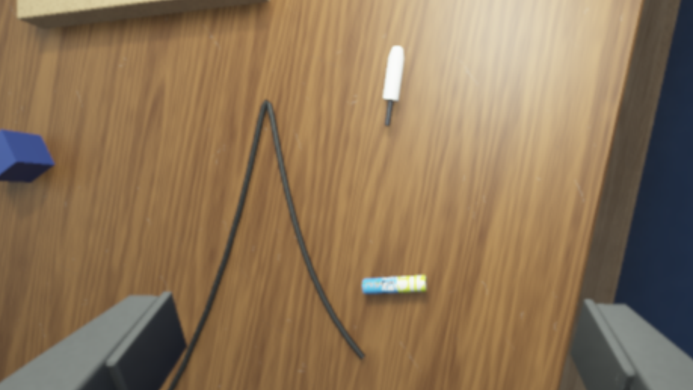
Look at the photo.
By how much should the gripper move forward to bring its tips level with the plug? (in inches)
9.2
Give the lateral move that would center the gripper on the cube at <15, 156>. (in inches) Positive means right.
-11.9
Give me the fingertip distance to the surface at <526, 38>. (in inches)
10.0
Starting from the current fingertip position, how should the arm move in the gripper frame to reach the surface at <224, 38>? (in inches) Positive means right and down and forward.
[-5.4, -0.9, 11.3]
how far is the battery in front of gripper along the direction its pointing
(in inches)
6.8
What advance is still needed to bring the fingertips level with the cube at <15, 156>? (in inches)
9.9
